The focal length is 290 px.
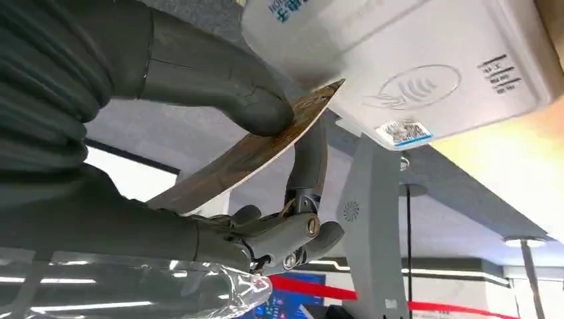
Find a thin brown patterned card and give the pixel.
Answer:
[259, 149]

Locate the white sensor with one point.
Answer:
(425, 66)

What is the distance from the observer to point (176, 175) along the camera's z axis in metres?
2.661
